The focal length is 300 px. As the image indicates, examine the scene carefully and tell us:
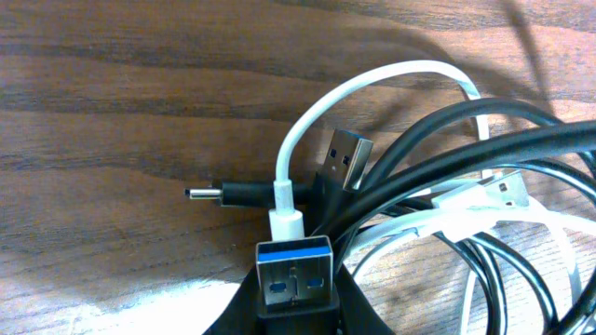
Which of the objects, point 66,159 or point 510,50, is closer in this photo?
point 66,159

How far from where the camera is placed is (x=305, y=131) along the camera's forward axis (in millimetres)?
87

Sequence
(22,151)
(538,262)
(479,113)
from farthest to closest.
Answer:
(538,262), (479,113), (22,151)

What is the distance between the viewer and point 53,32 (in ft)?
0.207

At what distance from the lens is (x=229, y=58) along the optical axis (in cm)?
7.5

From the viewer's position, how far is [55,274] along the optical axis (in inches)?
3.04

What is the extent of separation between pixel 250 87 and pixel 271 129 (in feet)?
0.042

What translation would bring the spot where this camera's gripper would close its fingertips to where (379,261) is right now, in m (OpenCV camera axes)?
(0.030, 0.001, 0.016)

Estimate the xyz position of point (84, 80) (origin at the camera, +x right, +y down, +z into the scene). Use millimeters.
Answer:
(-49, -20, 67)

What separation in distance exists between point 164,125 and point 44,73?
26mm

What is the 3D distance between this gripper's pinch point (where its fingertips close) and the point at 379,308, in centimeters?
4.5

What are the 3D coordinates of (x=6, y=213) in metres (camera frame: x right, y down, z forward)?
(-0.069, 0.011, 0.070)

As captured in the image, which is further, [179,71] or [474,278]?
[474,278]

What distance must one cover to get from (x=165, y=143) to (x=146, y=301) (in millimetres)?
48

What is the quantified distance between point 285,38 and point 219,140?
0.032 metres

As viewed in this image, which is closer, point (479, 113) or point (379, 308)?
point (479, 113)

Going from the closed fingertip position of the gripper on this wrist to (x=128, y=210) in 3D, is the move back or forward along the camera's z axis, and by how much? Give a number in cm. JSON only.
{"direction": "back", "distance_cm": 1.7}

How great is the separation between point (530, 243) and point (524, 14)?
9.6 centimetres

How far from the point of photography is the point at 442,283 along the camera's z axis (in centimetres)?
12.6

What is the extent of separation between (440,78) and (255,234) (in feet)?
0.249

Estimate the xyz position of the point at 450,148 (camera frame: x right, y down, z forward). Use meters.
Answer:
(0.052, -0.007, 0.105)

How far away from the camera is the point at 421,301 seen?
0.410 feet

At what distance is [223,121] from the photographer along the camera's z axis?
0.079 m

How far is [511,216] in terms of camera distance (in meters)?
0.082

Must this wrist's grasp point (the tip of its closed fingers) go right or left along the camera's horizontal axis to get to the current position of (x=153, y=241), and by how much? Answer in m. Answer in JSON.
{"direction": "left", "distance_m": 0.039}

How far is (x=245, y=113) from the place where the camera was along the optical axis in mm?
81

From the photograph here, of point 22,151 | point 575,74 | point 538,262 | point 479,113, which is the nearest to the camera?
point 22,151
